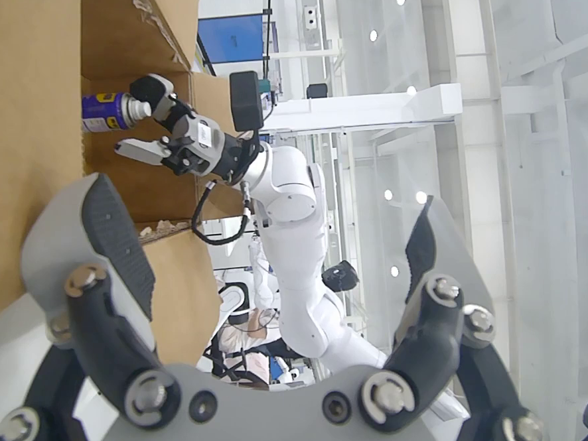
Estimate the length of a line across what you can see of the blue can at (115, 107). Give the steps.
Actual span ≈ 4.4 cm
Edge pixels: (115, 93), (117, 130)
Span in pixels = √((117 − 115)² + (130 − 93)²) = 37 px
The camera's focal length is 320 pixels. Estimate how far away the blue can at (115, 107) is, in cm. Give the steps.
Depth = focal length × actual span / span in pixels = 320 × 4.4 / 37 = 38.1 cm
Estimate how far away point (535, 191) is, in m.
4.20
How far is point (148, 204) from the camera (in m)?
0.46
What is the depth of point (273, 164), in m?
0.45
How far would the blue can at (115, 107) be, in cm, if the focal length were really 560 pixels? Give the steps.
Depth = focal length × actual span / span in pixels = 560 × 4.4 / 37 = 66.6 cm
